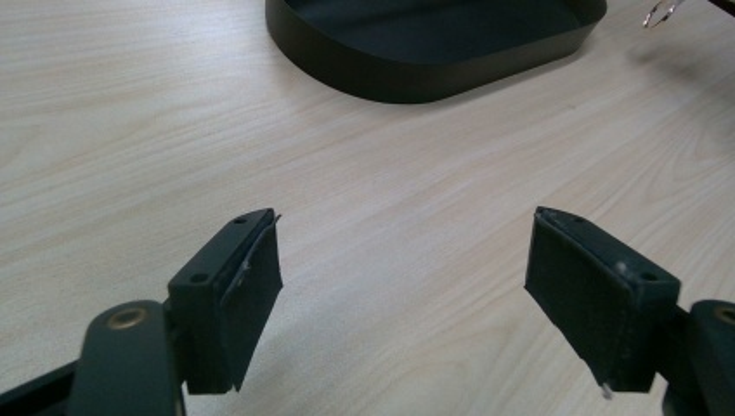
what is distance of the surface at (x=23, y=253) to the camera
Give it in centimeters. 13.5
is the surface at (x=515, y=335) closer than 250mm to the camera Yes
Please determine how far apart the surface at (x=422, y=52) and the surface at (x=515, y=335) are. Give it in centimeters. 19.1
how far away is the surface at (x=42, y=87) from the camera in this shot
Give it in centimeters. 17.4
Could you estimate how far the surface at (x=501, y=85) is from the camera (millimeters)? 261
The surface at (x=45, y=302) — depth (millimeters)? 128
